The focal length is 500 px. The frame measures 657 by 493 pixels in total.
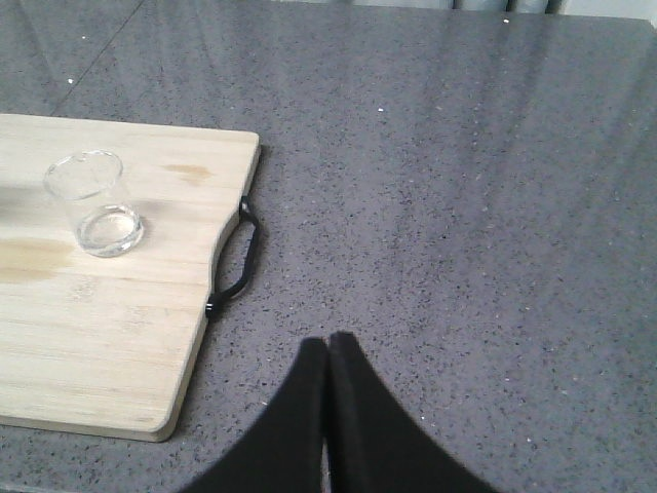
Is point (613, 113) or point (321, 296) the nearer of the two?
point (321, 296)

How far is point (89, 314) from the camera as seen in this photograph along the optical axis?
32.8cm

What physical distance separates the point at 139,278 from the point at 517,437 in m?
0.262

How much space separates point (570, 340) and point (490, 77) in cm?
33.4

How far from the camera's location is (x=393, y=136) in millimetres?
489

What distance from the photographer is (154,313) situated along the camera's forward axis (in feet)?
1.077

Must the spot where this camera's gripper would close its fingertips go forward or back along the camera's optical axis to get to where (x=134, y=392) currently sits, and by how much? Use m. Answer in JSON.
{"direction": "forward", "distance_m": 0.173}

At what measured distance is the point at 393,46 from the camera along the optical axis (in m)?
0.610

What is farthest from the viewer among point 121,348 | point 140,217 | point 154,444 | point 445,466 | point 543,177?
point 543,177

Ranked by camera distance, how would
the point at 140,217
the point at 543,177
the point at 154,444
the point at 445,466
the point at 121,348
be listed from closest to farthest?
the point at 445,466 < the point at 154,444 < the point at 121,348 < the point at 140,217 < the point at 543,177

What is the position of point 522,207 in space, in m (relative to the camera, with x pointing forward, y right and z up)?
(0.423, 0.159, 0.023)

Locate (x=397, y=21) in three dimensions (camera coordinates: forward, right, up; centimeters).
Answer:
(65.5, 8.5, 27.8)

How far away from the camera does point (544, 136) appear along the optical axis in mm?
491

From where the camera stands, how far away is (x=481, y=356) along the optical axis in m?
0.328

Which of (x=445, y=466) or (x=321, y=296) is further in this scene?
(x=321, y=296)

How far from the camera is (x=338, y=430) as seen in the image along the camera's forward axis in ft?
0.280

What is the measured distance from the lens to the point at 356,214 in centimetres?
41.6

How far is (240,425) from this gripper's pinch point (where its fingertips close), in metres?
0.200

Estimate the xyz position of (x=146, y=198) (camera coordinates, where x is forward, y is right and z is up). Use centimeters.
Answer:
(40.4, -14.9, 3.0)

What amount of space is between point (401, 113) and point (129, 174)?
268 millimetres

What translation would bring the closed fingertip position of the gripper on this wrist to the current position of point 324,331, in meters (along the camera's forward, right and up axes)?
(0.222, -0.006, -0.033)

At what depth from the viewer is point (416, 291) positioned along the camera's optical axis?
0.363m

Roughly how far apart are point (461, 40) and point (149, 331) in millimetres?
505

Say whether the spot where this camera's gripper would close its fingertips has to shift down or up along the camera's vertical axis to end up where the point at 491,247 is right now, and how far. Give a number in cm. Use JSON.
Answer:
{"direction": "up", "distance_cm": 2.3}

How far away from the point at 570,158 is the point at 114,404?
422 millimetres

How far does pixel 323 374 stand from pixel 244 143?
381 mm

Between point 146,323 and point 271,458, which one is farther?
point 146,323
